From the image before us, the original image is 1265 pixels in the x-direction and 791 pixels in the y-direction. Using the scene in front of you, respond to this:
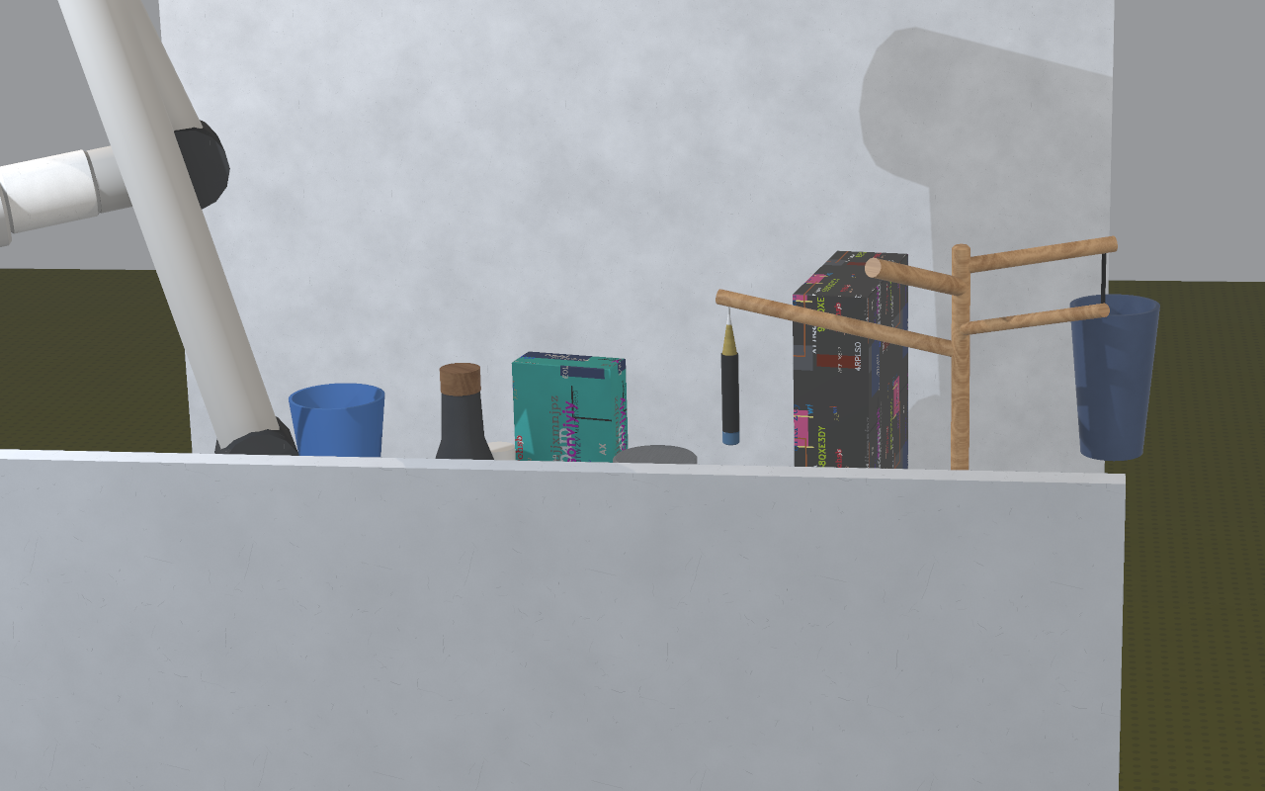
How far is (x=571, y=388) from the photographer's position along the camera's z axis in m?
2.296

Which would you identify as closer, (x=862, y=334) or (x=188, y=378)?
(x=862, y=334)

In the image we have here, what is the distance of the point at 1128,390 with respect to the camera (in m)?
2.022

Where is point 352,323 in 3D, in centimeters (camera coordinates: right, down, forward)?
(-28.2, -7.2, 276.3)

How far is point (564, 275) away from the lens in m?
2.713

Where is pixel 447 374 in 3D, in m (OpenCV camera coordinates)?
(-0.135, -0.016, 2.003)

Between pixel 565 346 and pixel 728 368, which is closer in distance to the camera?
pixel 728 368

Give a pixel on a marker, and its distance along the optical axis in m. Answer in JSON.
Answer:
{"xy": [730, 389], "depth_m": 2.066}

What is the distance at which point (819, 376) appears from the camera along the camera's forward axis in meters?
2.280

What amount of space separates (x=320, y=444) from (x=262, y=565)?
2.181 ft

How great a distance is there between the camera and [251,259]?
2.761 m

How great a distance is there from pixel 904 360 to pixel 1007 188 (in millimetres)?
296

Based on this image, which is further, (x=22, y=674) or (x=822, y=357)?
(x=822, y=357)

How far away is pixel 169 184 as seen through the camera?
79.59 inches

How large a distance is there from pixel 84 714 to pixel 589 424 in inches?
25.65

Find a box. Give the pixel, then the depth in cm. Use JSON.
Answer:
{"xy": [851, 370], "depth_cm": 227.0}

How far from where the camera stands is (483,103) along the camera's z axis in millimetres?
2678

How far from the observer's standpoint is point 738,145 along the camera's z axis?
2.650 meters

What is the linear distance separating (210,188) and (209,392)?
15.5 centimetres
